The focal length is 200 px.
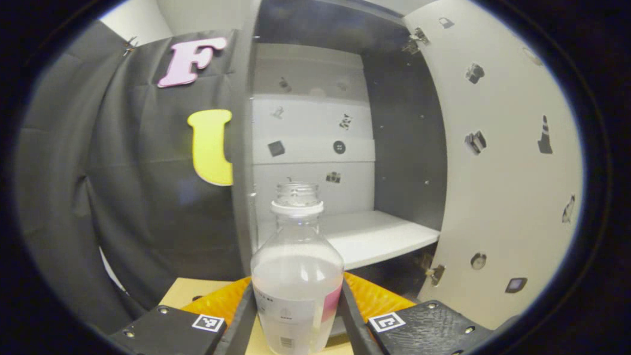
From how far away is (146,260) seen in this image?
1.545 feet

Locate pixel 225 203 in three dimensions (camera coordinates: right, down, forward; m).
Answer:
(-0.304, 0.102, 0.597)

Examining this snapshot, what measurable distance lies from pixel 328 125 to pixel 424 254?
47.0 cm

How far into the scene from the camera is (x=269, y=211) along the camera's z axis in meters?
0.500

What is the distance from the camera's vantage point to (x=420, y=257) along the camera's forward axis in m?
0.374

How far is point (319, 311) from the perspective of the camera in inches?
3.60

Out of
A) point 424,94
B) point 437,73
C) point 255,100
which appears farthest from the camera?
point 255,100

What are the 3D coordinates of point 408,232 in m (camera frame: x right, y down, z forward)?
(0.207, 0.135, 0.371)

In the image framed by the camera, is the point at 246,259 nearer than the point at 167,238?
Yes

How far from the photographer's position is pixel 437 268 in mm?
309

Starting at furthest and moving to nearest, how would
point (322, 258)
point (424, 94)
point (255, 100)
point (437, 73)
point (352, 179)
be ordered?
point (352, 179) > point (255, 100) > point (424, 94) > point (437, 73) > point (322, 258)

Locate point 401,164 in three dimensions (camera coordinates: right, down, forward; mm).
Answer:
(231, -38, 476)

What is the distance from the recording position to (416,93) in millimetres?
379

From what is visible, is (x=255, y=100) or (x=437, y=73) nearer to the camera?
(x=437, y=73)

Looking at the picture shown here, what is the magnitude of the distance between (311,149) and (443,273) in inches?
19.19

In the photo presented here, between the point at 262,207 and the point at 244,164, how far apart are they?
0.340m

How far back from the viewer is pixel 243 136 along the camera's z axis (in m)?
0.176

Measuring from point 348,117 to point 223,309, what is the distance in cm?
59.4

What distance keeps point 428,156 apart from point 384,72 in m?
0.331

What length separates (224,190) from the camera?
1.962 ft

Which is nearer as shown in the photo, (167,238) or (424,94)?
(424,94)

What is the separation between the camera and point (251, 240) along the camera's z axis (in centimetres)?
18.7

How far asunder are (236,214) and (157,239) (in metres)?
0.642
